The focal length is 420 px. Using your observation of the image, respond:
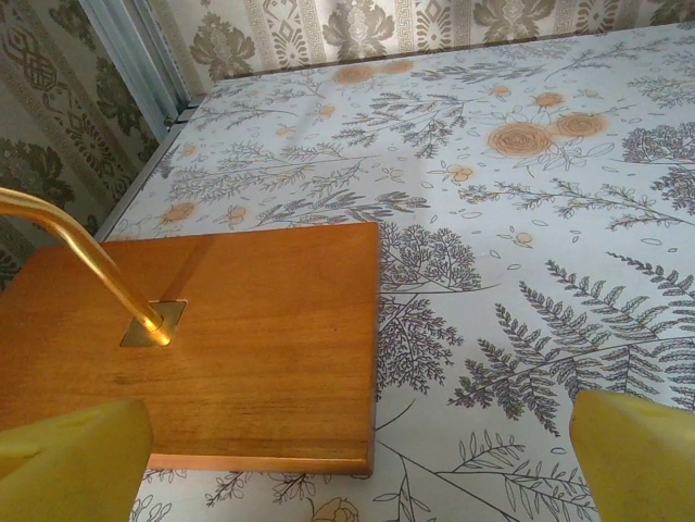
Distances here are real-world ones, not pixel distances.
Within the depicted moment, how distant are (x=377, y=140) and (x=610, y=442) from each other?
0.262 metres

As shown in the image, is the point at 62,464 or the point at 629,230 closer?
the point at 62,464

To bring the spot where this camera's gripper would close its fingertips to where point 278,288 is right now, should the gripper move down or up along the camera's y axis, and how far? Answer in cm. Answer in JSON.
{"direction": "up", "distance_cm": 2.1}

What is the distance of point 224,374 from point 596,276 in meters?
0.175

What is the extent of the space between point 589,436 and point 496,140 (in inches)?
9.22

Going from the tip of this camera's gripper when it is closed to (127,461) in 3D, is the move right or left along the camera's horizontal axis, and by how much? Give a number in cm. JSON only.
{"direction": "left", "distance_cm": 4.8}

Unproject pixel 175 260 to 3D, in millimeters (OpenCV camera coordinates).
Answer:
(-96, -1, 229)

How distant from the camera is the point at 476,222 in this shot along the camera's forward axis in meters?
0.235

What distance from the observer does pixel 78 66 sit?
0.367 m

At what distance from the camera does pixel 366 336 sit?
6.95 inches

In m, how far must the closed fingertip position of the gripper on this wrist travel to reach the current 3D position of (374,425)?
0.078

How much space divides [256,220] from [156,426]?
0.140 m

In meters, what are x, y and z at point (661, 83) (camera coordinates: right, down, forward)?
(0.221, -0.127, 0.298)

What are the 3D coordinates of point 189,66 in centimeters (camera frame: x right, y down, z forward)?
(-17.2, -20.6, 44.5)

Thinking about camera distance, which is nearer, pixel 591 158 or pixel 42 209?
pixel 42 209

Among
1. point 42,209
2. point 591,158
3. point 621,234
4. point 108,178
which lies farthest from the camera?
point 108,178

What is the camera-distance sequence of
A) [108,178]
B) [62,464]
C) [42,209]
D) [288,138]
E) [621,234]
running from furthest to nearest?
[108,178] → [288,138] → [621,234] → [42,209] → [62,464]

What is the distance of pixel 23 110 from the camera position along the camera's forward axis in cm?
31.6

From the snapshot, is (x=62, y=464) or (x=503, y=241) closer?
(x=62, y=464)

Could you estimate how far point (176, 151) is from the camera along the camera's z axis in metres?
0.351

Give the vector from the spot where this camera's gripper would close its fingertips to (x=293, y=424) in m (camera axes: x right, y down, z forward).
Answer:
(-0.023, 0.026, 0.063)

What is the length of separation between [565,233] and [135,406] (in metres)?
0.209

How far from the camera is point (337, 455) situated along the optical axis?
5.75 inches

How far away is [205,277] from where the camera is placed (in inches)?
8.53

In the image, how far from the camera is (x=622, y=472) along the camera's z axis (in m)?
0.077

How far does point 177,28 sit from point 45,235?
24.1 cm

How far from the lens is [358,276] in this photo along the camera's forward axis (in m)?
0.200
